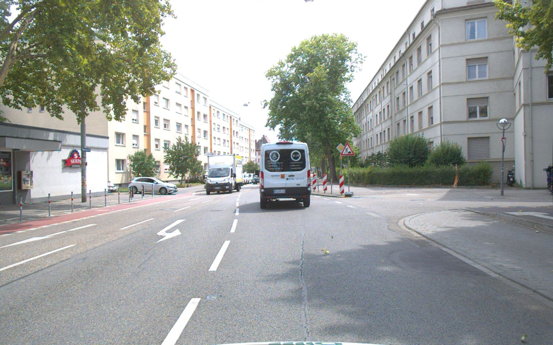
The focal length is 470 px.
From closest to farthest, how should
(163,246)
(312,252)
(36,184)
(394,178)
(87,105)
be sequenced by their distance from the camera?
(312,252) → (163,246) → (87,105) → (36,184) → (394,178)

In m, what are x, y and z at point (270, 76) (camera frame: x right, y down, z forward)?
(-1.15, -10.20, 53.27)

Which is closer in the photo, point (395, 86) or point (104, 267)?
point (104, 267)

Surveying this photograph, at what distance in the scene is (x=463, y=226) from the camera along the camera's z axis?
11.6 metres

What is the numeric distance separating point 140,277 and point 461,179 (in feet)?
87.7

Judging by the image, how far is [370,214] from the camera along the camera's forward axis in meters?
15.0

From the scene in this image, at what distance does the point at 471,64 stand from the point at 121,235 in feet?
110

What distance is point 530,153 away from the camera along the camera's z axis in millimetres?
27504

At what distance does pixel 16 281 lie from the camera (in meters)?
6.58

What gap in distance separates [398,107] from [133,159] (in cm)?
3191

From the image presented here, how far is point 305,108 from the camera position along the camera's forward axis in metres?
55.0

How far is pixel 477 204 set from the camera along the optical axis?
1765cm

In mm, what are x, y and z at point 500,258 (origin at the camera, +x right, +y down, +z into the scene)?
(3742, 1436, 7923)

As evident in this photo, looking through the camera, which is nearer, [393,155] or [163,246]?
[163,246]

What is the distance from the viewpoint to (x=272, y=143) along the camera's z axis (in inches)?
689

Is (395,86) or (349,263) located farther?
(395,86)

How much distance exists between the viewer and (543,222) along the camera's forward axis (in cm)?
1135

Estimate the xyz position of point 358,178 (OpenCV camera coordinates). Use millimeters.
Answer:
(6762, 771, 40439)

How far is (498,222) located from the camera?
1233 cm

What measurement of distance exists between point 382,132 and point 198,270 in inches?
2514

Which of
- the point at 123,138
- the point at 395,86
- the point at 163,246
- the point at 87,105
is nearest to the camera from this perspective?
the point at 163,246

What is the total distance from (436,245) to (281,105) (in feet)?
152

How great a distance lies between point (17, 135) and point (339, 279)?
84.3 feet
